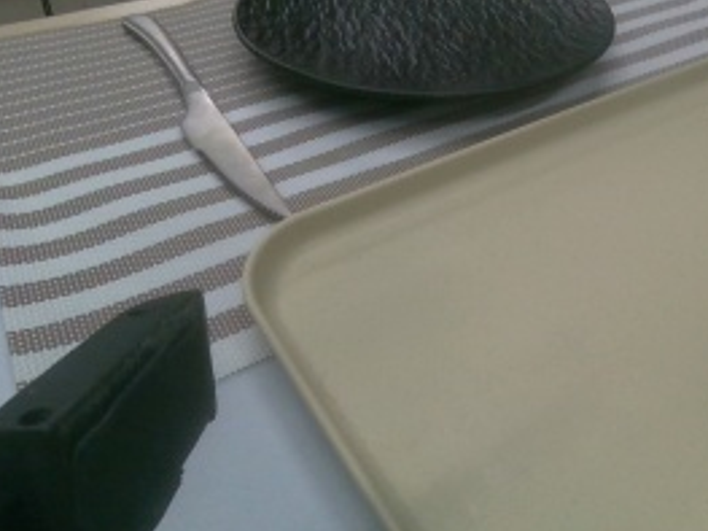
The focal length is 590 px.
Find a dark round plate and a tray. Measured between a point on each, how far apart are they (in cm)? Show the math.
Dark round plate: at (386, 25), depth ≈ 33.9 cm
Tray: at (496, 303), depth ≈ 19.9 cm
Difference in the image plane ≈ 16.1 cm
Depth difference = 33.9 − 19.9 = 14.0 cm
Straight-line distance = √(difference in the image plane² + depth difference²) = √(16.1² + 14.0²) = 21.3 cm
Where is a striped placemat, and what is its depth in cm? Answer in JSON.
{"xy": [119, 227], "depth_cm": 22.3}
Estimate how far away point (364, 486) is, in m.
0.14
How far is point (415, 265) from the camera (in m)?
0.21
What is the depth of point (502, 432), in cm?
16.7
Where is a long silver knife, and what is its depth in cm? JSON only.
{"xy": [208, 130], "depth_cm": 26.7}
